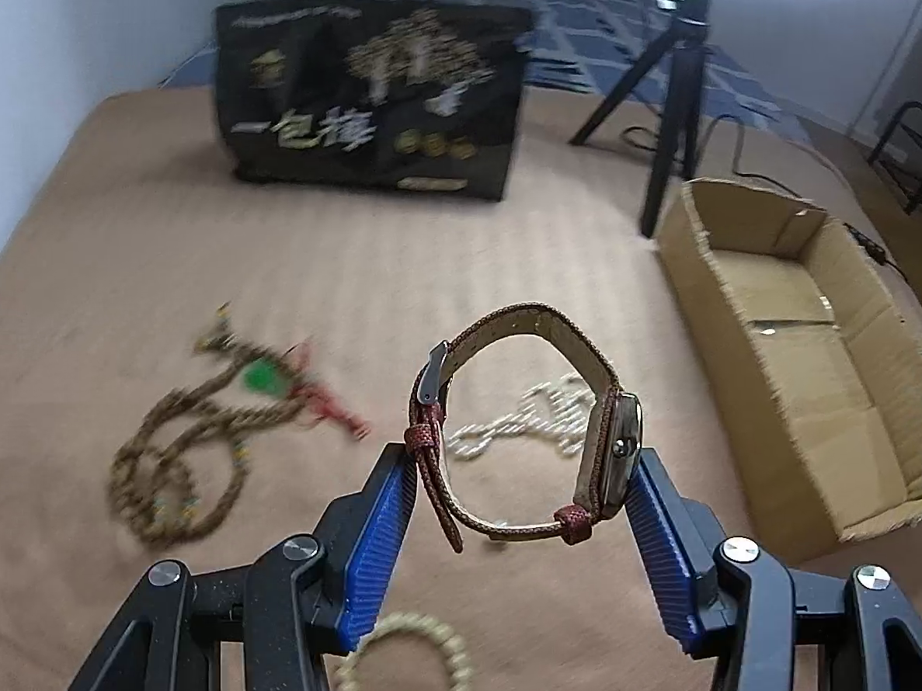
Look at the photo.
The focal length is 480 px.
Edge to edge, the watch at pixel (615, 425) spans 53 mm.
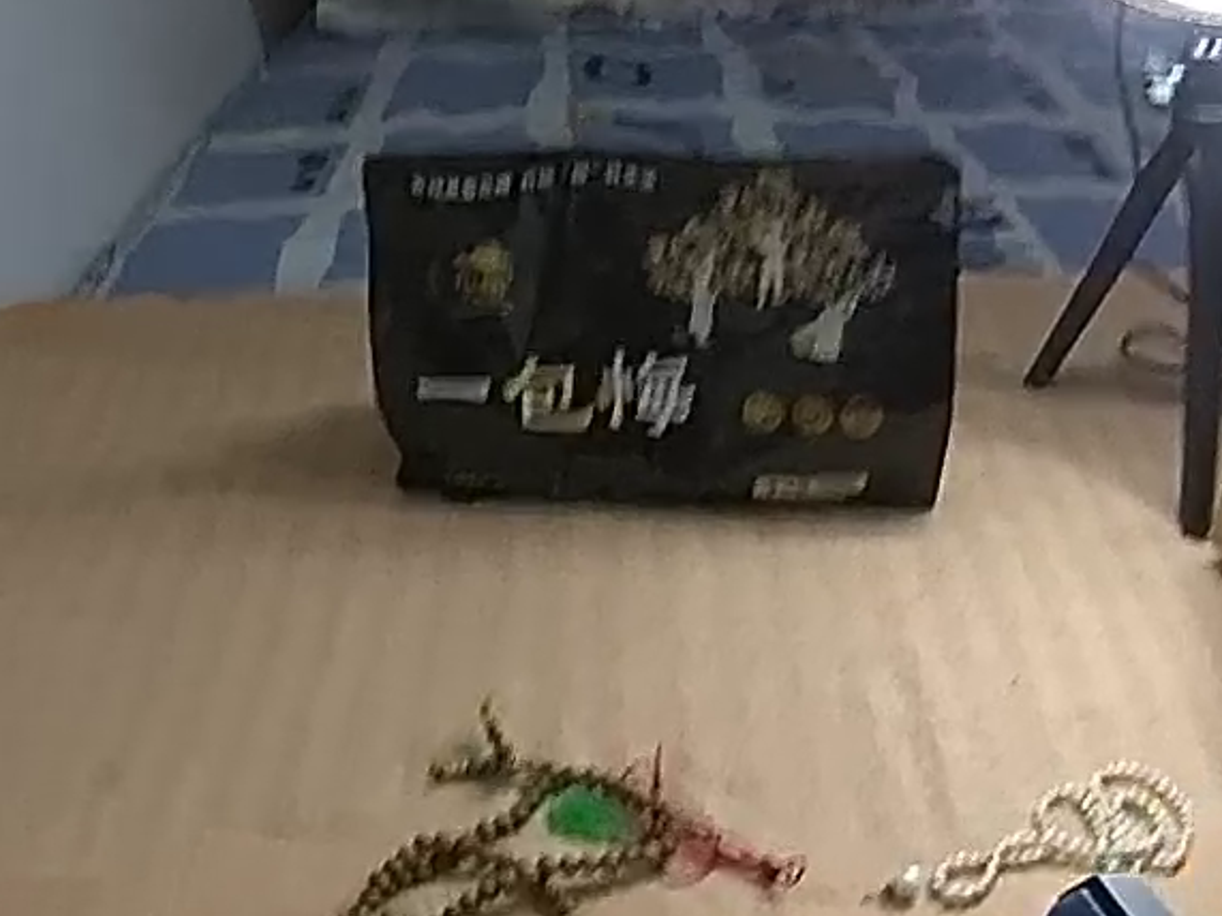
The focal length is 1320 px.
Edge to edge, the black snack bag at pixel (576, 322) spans 140 mm.
